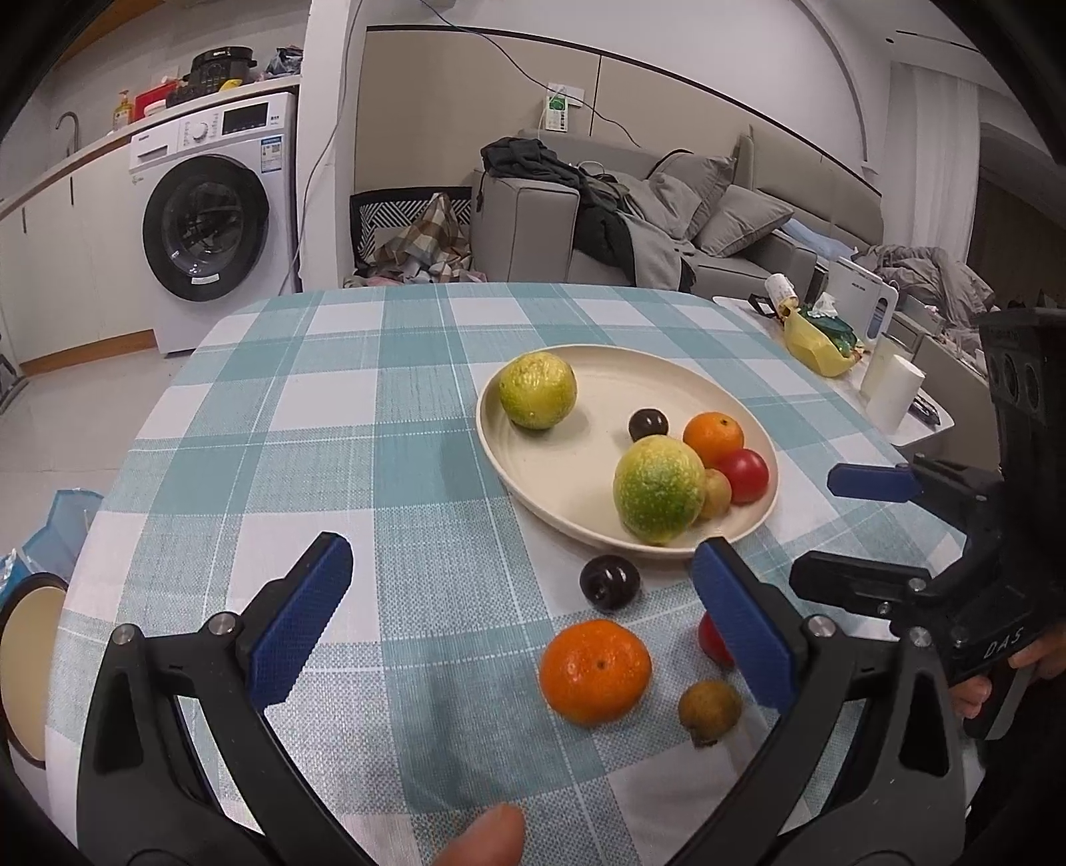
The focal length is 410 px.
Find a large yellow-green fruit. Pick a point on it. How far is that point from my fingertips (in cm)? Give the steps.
Where the fingertips would meet: pixel (520, 525), depth ~ 13.1 cm
Large yellow-green fruit: pixel (660, 479), depth ~ 21.6 cm
Forward = object depth - fingertip depth = 21.6 - 13.1 = 8.5 cm
Right of the fingertips ~ 7.7 cm
Down from the fingertips ~ -0.2 cm
Straight-line distance = sqrt(forward**2 + right**2 + down**2) = sqrt(8.5**2 + 7.7**2 + (-0.2)**2) = 11.5 cm
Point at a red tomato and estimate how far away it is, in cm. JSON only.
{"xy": [745, 470], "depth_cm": 25.5}
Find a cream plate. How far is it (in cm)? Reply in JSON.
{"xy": [560, 470], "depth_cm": 28.9}
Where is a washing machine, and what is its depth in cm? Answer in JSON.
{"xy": [212, 178], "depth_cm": 97.7}
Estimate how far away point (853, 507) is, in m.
0.283
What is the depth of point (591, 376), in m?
0.388
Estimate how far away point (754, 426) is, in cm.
31.0
